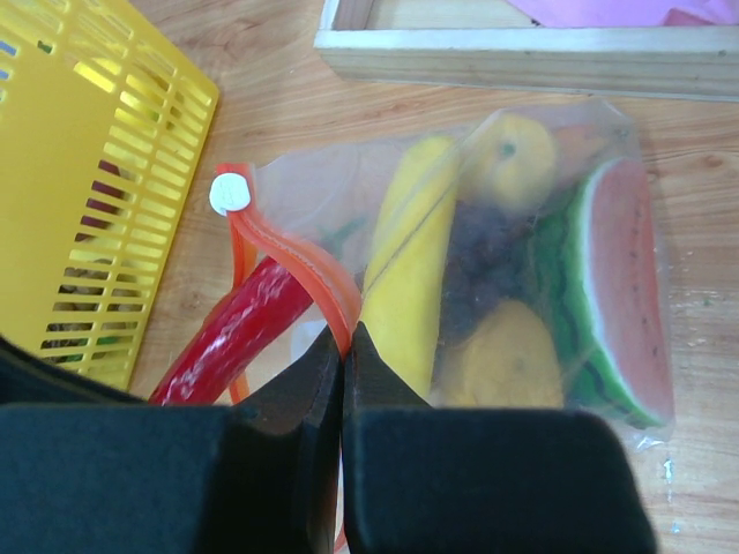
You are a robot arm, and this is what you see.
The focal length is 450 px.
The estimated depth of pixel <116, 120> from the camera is 36 centimetres.
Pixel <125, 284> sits 42 centimetres from the camera.
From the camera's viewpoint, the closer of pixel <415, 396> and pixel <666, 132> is pixel <415, 396>.
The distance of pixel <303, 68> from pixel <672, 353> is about 38 centimetres.
